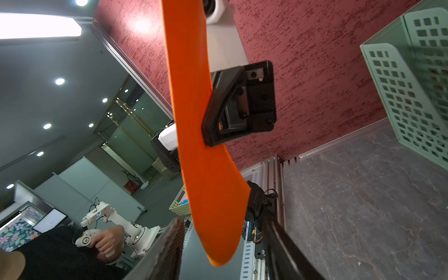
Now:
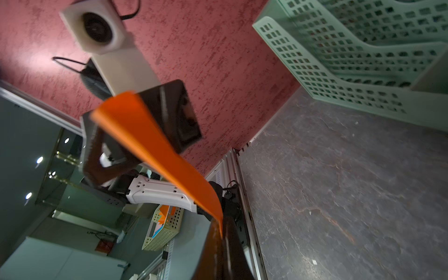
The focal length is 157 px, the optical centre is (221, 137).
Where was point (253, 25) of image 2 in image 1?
[361, 46]
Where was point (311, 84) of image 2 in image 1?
[406, 128]
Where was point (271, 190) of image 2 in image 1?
[314, 218]
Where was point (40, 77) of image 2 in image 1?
[137, 41]
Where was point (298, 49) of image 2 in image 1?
[413, 89]
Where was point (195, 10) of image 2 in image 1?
[292, 10]
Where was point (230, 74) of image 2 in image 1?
[304, 83]
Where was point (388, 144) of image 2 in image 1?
out of view
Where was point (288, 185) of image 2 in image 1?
[338, 222]
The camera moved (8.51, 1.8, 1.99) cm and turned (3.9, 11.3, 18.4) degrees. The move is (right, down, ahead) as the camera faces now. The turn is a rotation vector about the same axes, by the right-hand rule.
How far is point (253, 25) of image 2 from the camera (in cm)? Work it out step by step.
In image 1: (361, 46)
Lens distortion: small, but non-square pixels can throw off triangulation
Depth ≈ 38.5 cm
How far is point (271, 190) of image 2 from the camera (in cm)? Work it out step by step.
In image 1: (314, 218)
Lens distortion: small, but non-square pixels can throw off triangulation
Depth ≈ 44.9 cm
